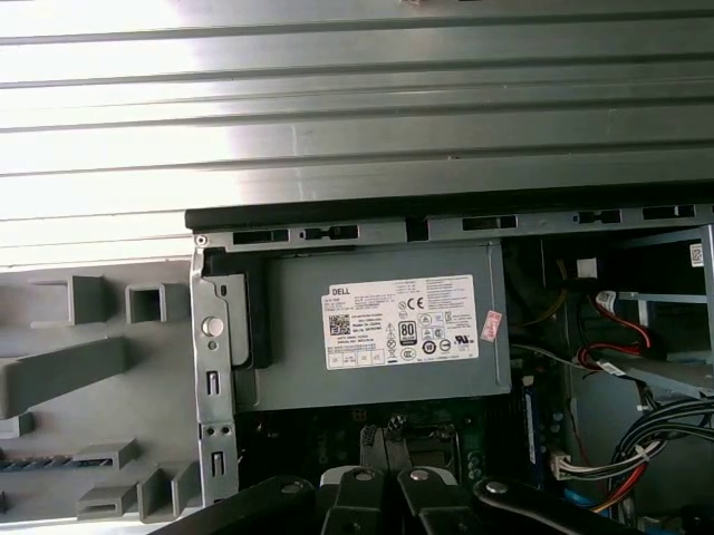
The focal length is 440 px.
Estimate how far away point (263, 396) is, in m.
0.22
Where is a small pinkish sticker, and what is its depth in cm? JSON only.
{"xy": [489, 331], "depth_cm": 22.4}
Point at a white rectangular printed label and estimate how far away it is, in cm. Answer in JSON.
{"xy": [413, 320], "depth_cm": 22.4}
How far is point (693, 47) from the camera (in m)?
0.39
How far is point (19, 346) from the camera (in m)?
0.37
